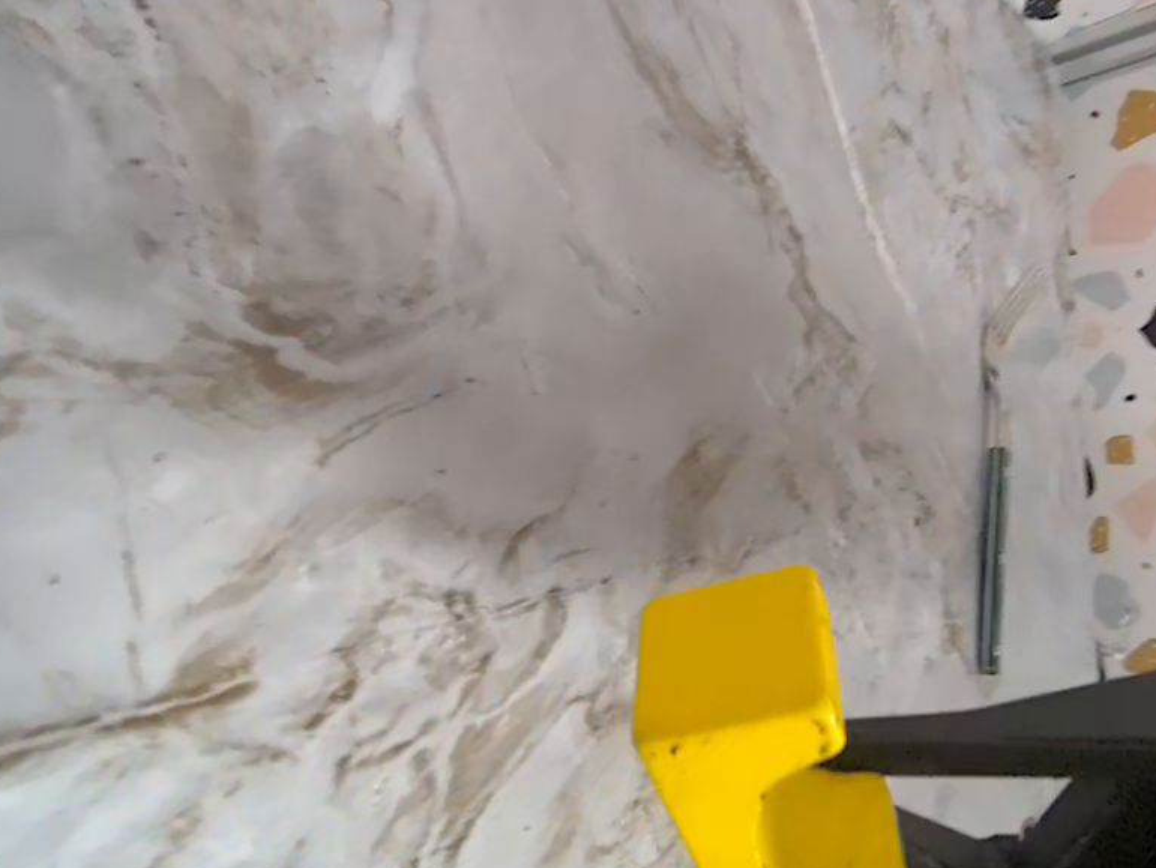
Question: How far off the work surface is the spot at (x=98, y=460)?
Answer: ~0.0cm

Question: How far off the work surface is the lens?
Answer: ~18.6cm

